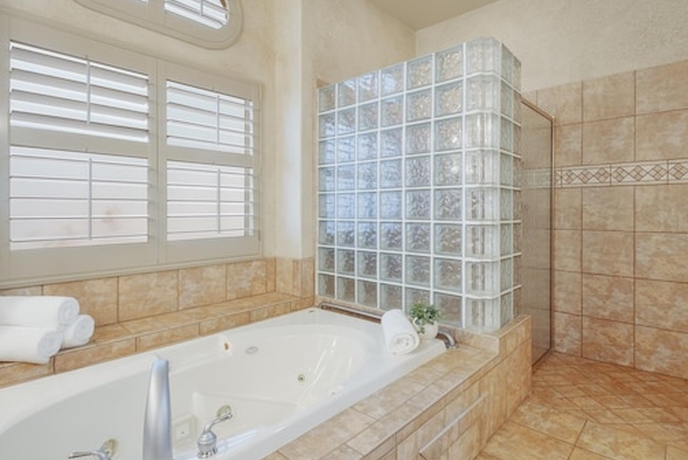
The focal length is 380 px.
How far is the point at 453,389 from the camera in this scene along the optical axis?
145cm

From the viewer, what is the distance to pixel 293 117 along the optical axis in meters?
2.47

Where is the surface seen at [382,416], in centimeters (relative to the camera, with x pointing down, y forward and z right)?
(60, 126, 13)

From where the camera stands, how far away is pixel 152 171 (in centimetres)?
206

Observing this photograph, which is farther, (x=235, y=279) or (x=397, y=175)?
(x=235, y=279)

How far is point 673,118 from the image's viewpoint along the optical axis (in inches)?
84.5

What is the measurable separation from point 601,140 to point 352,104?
1667mm

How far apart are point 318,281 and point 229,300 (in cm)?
57

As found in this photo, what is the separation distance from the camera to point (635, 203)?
90.8 inches

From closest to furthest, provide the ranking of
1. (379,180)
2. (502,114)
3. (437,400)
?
(437,400)
(502,114)
(379,180)

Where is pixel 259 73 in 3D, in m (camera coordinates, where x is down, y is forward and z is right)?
(-1.04, 2.49, -0.55)

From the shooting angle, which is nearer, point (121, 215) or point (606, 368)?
point (121, 215)

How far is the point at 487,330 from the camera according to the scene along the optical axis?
1.82 m

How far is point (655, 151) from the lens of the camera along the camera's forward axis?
2.21 meters

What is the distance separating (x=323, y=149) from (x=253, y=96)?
56cm

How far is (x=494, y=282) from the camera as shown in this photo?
1.80 metres

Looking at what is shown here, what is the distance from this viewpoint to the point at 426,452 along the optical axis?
1.32 meters

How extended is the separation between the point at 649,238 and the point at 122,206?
3.03 meters

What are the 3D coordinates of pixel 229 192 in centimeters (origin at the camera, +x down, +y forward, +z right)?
(-24, 240, -71)

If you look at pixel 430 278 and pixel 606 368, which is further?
pixel 606 368

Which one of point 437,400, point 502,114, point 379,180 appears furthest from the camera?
point 379,180

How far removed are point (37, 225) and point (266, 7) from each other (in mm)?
1840

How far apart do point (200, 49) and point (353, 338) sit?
6.06 feet
